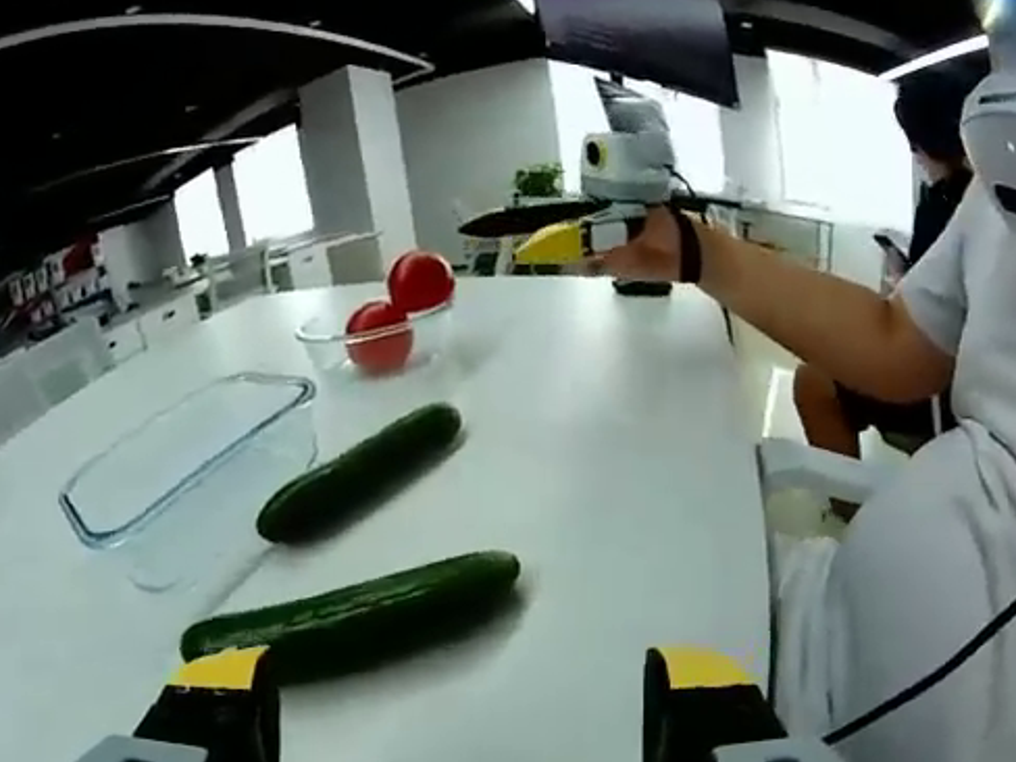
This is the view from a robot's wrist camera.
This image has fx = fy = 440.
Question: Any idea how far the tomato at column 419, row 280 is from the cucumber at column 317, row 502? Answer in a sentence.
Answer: Measured point to point, the tomato at column 419, row 280 and the cucumber at column 317, row 502 are 25.2 centimeters apart.

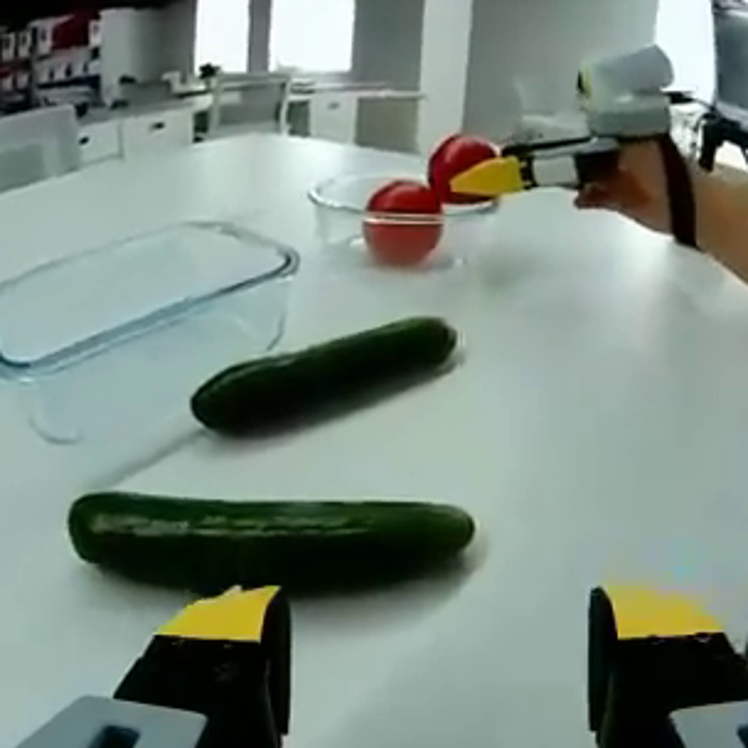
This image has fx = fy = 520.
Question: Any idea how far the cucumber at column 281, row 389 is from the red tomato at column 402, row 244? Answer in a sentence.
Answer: Measured point to point, the cucumber at column 281, row 389 and the red tomato at column 402, row 244 are 21.9 centimeters apart.

